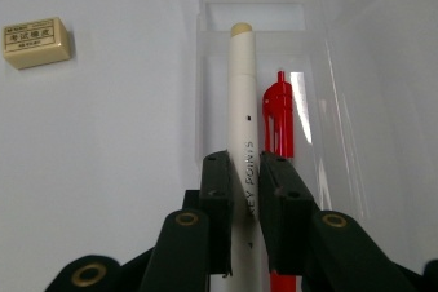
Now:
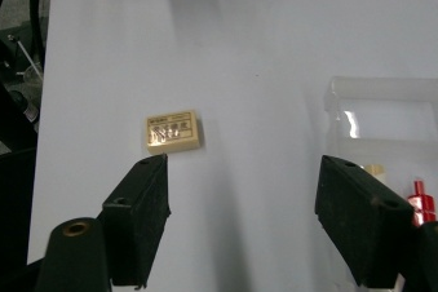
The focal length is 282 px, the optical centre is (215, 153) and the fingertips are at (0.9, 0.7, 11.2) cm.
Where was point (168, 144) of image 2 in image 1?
[28, 52]
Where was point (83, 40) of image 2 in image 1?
out of view
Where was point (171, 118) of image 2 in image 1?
[31, 26]
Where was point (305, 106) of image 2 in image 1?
[180, 12]
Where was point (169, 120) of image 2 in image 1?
[29, 28]
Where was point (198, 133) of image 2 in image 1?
[64, 41]
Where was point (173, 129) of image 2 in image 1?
[34, 37]
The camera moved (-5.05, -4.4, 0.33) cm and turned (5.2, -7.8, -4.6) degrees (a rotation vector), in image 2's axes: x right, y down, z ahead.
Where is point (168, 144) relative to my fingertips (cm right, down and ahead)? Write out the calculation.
Same point in image 1: (28, 52)
Lens distortion: small
Without the rotation = (28, 52) rotated by (-5.2, 7.8, 4.6) degrees = (90, 75)
Disparity in x = 90 - 168 = -78 px
Pixels from centre = 90 - 215 = -125 px
Depth = (focal length × move right - pixels from centre × move ahead) / disparity = (282 × (-5.05) - (-125) × 0.33) / (-78) = (-1424.1 - (-41.25)) / (-78) = -1382.85 / (-78) = 17.7 cm
Right of the camera = (x - centre x) × depth / focal length = (168 - 215) × 17.7 / 282 = -2.9 cm
Down from the camera = (y - centre y) × depth / focal length = (144 - 153) × 17.7 / 282 = -0.6 cm
Offset = (right, down, depth) - fingertips = (-2.9, -0.6, 17.7) - (0.9, 0.7, 11.2) = (-3.8, -1.3, 6.5) cm
Between the fingers? no
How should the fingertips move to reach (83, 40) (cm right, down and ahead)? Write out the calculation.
Same point in image 1: out of view, so can't triangulate
Depth ≈ 23.1 cm
Right of the camera = (x - centre x) × depth / focal length = (83 - 215) × 23.1 / 282 = -10.8 cm
Down from the camera = (y - centre y) × depth / focal length = (40 - 153) × 23.1 / 282 = -9.3 cm
Offset = (right, down, depth) - fingertips = (-10.8, -9.3, 23.1) - (0.9, 0.7, 11.2) = (-11.7, -10.0, 11.9) cm
Between the fingers? no
